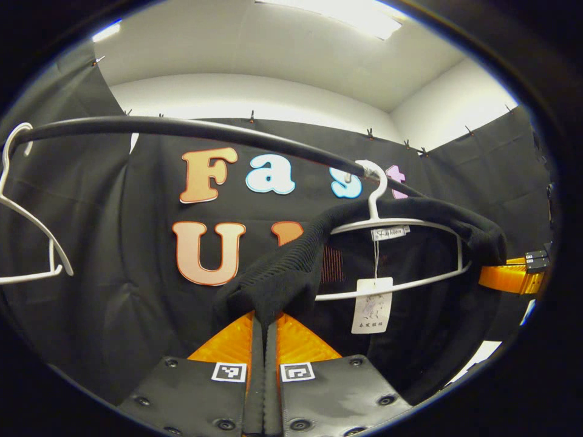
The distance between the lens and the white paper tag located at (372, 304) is 212 mm.
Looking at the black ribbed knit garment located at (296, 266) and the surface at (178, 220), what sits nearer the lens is the black ribbed knit garment located at (296, 266).
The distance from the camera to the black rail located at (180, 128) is 113 mm.
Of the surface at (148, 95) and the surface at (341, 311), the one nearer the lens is the surface at (341, 311).
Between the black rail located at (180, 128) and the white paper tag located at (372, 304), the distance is 293 mm.
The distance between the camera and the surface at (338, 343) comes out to 207 mm.
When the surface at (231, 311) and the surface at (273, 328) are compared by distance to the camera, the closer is the surface at (273, 328).
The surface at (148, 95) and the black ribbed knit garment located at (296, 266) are 2421 mm apart.
